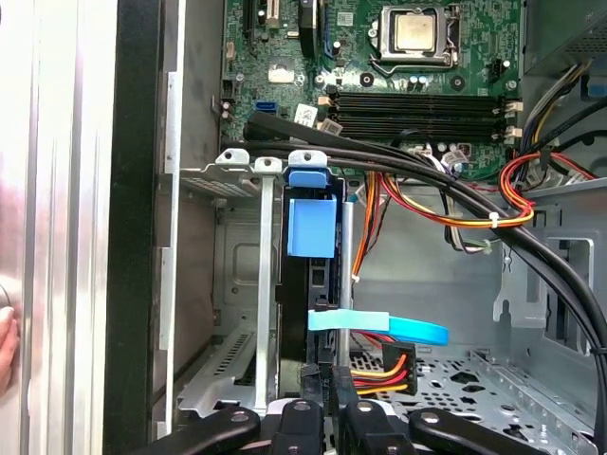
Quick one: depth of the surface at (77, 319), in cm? 33.3cm
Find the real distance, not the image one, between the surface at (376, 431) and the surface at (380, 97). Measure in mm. 268mm
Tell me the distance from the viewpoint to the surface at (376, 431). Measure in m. 0.095m
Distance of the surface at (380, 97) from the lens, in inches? 12.0in
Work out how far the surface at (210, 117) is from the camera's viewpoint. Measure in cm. 29.1cm
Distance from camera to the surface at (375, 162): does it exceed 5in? Yes
